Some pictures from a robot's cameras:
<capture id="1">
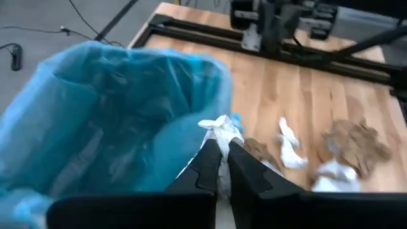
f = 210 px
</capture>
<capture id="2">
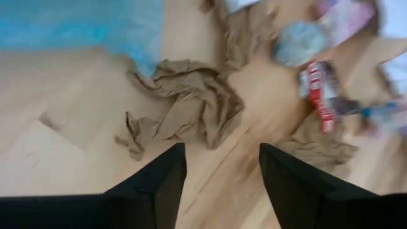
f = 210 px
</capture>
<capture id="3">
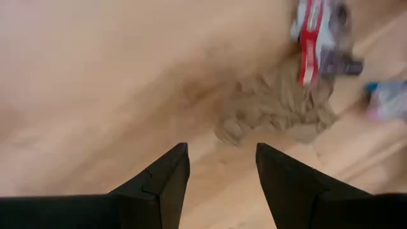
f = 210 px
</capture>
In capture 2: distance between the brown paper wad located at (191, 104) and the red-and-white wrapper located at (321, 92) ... 5.8 inches.
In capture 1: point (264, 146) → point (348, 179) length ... 5.9 inches.
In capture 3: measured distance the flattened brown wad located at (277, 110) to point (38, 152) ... 8.3 inches.
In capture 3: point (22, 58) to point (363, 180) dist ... 13.8 inches.
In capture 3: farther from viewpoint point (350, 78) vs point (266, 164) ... Point (350, 78).
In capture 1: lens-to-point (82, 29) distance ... 75.5 inches.
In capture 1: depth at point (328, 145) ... 18.0 inches.
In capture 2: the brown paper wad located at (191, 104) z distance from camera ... 6.3 inches.
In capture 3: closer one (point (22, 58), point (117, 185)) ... Point (22, 58).
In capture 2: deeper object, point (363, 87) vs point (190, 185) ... Point (363, 87).
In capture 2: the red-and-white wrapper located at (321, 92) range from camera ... 8.6 inches.
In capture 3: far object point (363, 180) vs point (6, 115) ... Point (363, 180).
